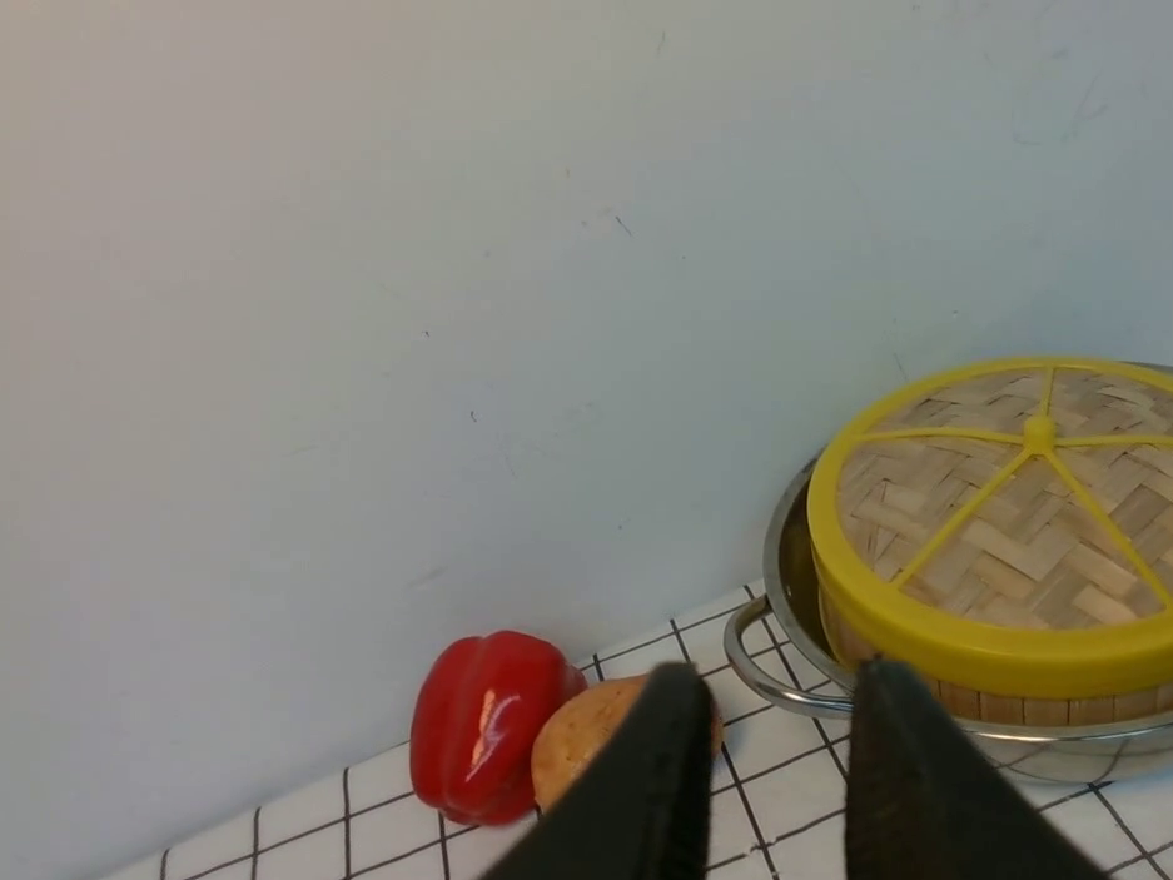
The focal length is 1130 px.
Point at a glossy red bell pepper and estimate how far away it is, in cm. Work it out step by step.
Pixel: (503, 677)
Edge pixels: (447, 817), (526, 635)
Size in pixels = √((526 − 447)² + (817 − 635)²) = 198 px
True size ≈ 9.0 cm
Distance from the camera = focal length × true size ÷ size in pixels = 1130 × 9.0 ÷ 198 = 51.4 cm
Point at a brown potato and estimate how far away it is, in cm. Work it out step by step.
Pixel: (576, 734)
Edge pixels: (533, 786), (619, 678)
Size in pixels = √((619 − 533)² + (786 − 678)²) = 138 px
True size ≈ 6.0 cm
Distance from the camera = focal length × true size ÷ size in pixels = 1130 × 6.0 ÷ 138 = 49.1 cm
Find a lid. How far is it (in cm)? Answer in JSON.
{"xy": [1054, 496], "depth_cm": 50.3}
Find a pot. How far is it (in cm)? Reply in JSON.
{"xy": [1116, 749], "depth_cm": 43.8}
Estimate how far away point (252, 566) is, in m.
0.543
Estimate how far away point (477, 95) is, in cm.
48.2
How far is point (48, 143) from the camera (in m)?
0.433
